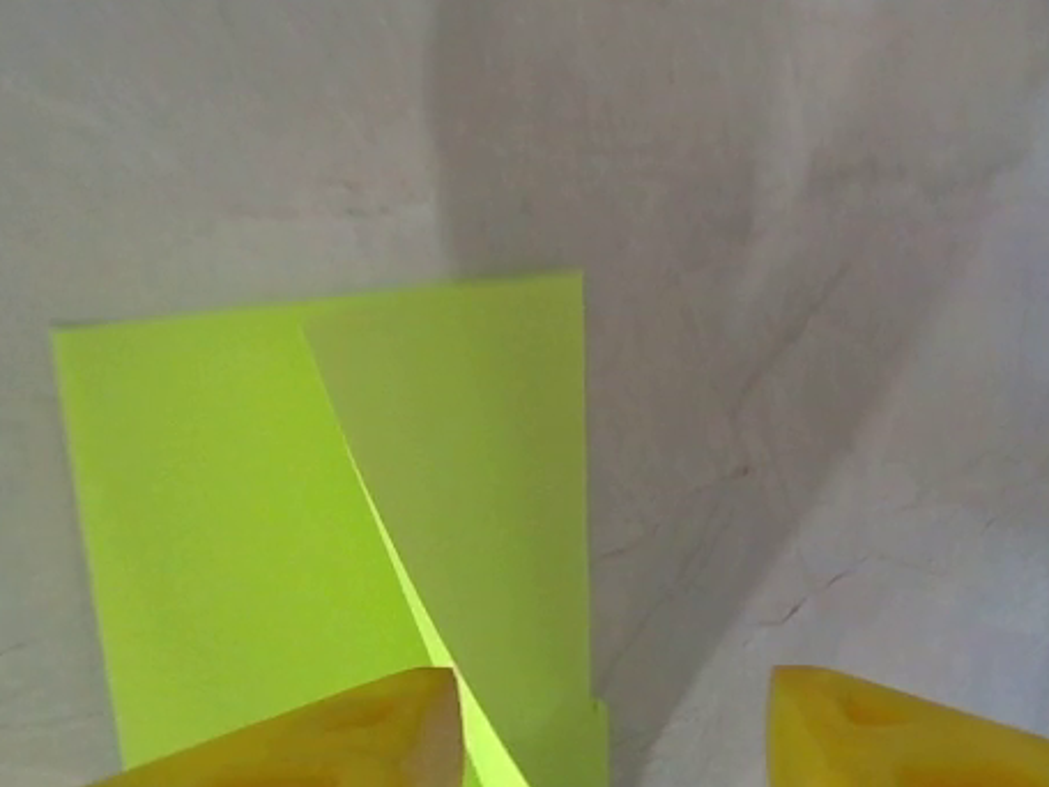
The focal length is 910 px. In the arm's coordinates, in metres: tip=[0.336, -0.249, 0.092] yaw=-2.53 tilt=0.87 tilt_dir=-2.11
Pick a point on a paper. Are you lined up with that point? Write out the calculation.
Paper: at (254, 590)
Spot straight below the gripper: (263, 550)
Gap right in the picture ≈ -0.001 m
Gap up in the picture ≈ -0.007 m
Picture right, in the arm's axes = (cos(yaw), sin(yaw)) = (cos(-2.53), sin(-2.53)) = (-0.819, -0.574)
Picture up, in the arm's axes = (-sin(yaw), cos(yaw)) = (0.574, -0.819)
Move = gap right × picture right + gap up × picture up = -0.001 × (-0.819, -0.574) + (-0.007) × (0.574, -0.819) = (-0.003, 0.006) m
Target = tip + move = (0.336, -0.249) + (-0.003, 0.006) = (0.333, -0.243) m
Length of the move = √((-0.003)² + 0.006²) = 0.007 m
Lined up (within 0.02 m)? 0.007 < 0.02, so yes
